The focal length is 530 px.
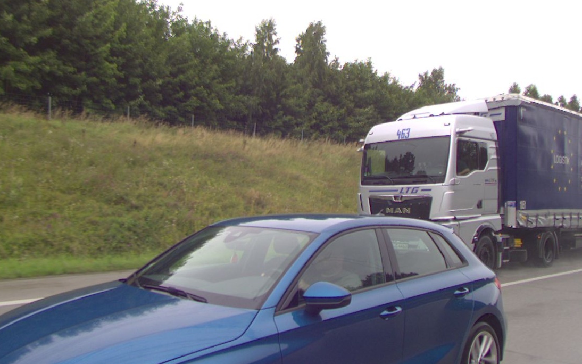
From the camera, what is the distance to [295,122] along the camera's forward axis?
5929cm

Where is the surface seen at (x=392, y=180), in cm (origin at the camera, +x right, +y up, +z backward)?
(225, 3, -1200)

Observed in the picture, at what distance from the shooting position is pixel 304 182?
2841cm

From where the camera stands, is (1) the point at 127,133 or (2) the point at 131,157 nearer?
(2) the point at 131,157

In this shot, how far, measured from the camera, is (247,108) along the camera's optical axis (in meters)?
46.1

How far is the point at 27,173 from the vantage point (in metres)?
17.6

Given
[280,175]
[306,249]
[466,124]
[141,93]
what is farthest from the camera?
[141,93]

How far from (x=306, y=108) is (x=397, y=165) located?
39960 millimetres

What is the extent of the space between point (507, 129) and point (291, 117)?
37406 mm

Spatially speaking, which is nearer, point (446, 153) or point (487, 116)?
point (487, 116)

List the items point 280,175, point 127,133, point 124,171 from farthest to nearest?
point 280,175 → point 127,133 → point 124,171

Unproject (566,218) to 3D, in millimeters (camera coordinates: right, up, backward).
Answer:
(7218, -959, -14492)

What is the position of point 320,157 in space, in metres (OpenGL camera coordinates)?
(1.86, 1.51, -34.52)

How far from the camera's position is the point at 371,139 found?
13080 mm

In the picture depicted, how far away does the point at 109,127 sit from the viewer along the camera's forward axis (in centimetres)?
2599

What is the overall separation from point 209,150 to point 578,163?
55.5 feet

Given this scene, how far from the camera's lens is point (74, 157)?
19.7 metres

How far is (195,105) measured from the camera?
40.3 metres

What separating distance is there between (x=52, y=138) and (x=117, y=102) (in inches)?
675

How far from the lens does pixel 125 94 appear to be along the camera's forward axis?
119 feet

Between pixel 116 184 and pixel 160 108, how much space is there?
66.2 ft

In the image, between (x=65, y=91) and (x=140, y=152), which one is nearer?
(x=140, y=152)

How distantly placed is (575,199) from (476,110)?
499 centimetres
